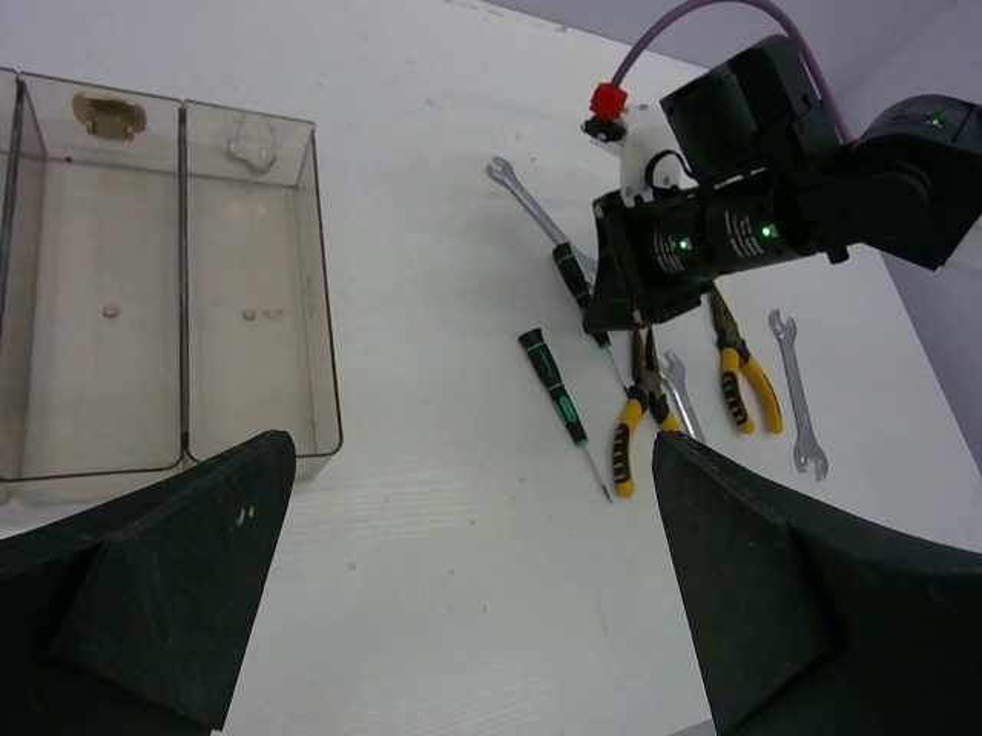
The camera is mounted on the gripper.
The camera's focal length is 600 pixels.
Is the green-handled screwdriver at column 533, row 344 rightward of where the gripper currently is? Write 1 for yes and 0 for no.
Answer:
1
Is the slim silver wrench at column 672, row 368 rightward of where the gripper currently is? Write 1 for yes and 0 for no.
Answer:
1
